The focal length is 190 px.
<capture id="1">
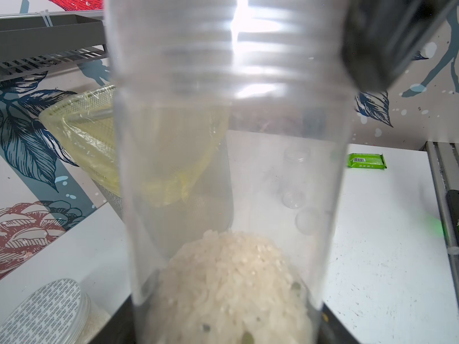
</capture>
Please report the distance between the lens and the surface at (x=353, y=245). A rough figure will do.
13in.

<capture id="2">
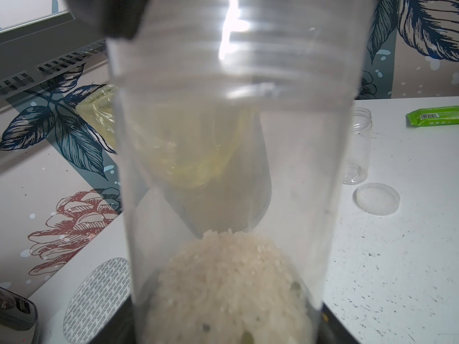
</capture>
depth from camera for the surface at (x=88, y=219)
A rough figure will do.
21in.

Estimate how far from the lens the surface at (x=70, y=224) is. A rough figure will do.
20in.

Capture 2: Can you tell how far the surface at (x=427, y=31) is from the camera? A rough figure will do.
17in.

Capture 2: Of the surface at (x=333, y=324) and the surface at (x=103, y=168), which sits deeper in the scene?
The surface at (x=103, y=168).

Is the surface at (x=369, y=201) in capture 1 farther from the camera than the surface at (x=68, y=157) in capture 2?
No.

